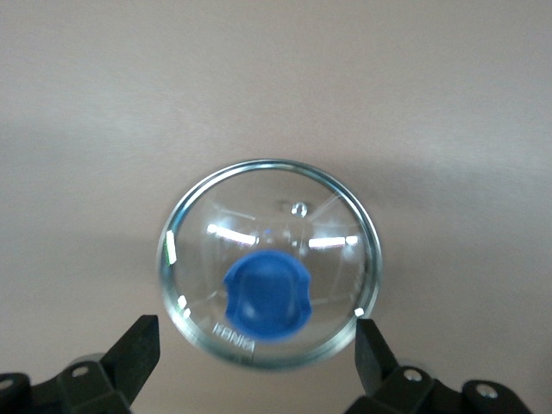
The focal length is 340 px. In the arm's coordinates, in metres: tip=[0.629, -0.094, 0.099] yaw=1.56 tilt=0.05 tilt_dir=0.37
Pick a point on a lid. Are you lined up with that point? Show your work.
Lid: at (271, 254)
Spot straight below the gripper: (261, 299)
Offset right in the picture ≈ 0.008 m
Offset up in the picture ≈ 0.028 m
Picture right, in the arm's axes = (cos(yaw), sin(yaw)) = (cos(1.56), sin(1.56)) = (0.011, 1.000)
Picture up, in the arm's axes = (-sin(yaw), cos(yaw)) = (-1.000, 0.011)
Move = offset right * picture right + offset up * picture up = 0.008 * (0.011, 1.000) + 0.028 * (-1.000, 0.011) = (-0.028, 0.008) m
New position = tip + move = (0.629, -0.094) + (-0.028, 0.008) = (0.601, -0.086) m
Length of the move = sqrt((-0.028)^2 + 0.008^2) = 0.029 m
Lined up (within 0.02 m)? 0.029 >= 0.02, so no
